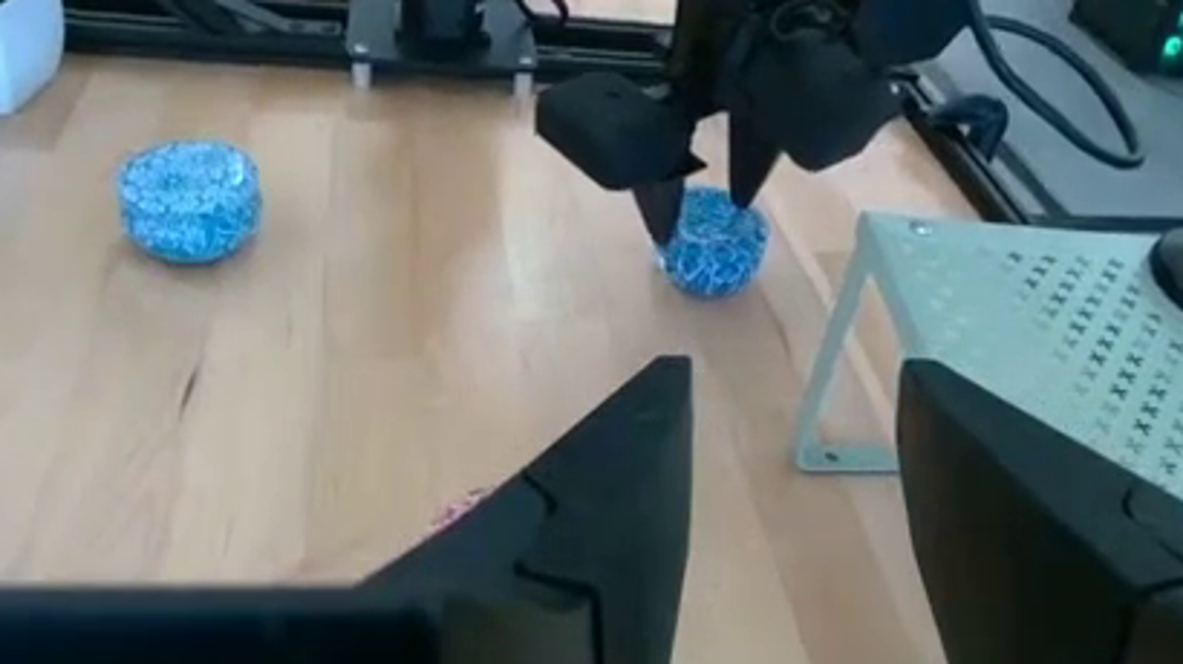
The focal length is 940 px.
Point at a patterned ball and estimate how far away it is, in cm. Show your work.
Position in the image: (191, 177)
Opposite edges: (190, 142), (190, 264)
Apparent size = 264 - 142 = 122 px
True size ≈ 6.3 cm
Distance = focal length * true size / apparent size = 940 * 6.3 / 122 = 48.5 cm
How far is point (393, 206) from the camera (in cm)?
53.0
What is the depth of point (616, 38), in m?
0.719
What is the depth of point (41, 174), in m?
0.488
